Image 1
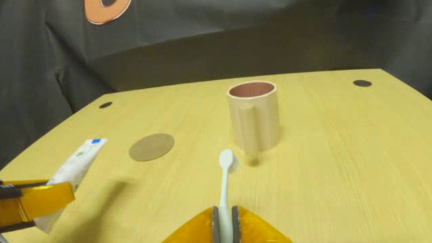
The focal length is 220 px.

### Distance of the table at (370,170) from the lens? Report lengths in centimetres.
~21.4 cm

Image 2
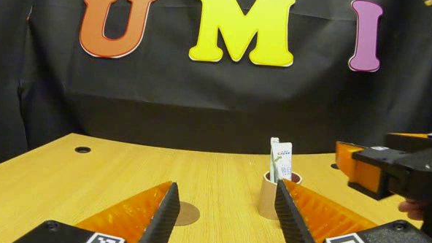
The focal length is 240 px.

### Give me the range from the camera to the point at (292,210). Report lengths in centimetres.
~11.4 cm

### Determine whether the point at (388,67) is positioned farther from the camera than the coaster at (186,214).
yep

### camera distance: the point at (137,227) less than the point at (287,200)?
yep

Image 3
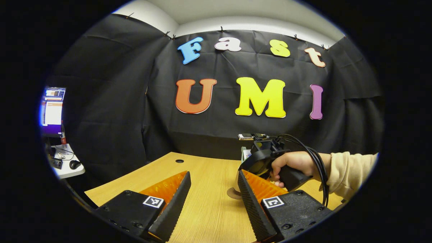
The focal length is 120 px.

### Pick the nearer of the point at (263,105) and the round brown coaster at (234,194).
the round brown coaster at (234,194)

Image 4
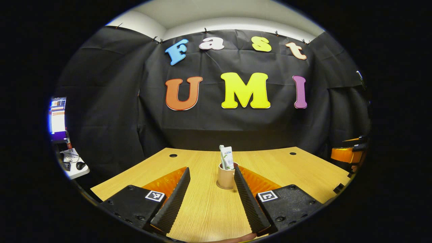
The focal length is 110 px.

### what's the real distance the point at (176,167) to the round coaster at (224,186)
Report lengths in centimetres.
~26.2 cm

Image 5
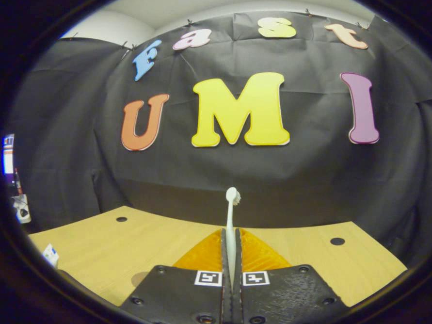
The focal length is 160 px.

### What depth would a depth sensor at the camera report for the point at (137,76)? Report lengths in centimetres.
~72.8 cm

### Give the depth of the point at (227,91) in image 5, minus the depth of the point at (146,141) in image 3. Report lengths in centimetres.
-17.0 cm

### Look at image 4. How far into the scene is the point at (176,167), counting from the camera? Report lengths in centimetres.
~47.1 cm

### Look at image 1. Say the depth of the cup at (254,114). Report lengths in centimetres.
~26.1 cm

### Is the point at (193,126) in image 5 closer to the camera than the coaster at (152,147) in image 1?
nope

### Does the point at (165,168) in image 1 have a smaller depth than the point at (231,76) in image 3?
yep

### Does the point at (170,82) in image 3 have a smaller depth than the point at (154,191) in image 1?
nope

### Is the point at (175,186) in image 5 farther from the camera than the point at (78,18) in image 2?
nope

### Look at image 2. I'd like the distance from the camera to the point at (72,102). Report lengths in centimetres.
~72.4 cm

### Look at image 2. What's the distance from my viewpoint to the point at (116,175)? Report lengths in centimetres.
~52.7 cm

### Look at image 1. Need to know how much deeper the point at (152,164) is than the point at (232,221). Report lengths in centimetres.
~20.3 cm

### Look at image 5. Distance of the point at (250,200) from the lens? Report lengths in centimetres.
~50.6 cm

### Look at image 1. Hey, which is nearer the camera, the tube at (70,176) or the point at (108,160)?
the tube at (70,176)

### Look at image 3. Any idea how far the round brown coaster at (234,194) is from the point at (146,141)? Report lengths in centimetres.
~69.8 cm

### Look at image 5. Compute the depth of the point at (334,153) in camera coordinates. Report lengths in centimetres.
~39.4 cm

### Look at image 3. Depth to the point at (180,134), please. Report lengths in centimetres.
~74.9 cm

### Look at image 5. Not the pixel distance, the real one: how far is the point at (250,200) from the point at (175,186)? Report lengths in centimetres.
~28.6 cm

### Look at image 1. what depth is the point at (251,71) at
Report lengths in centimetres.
~67.9 cm

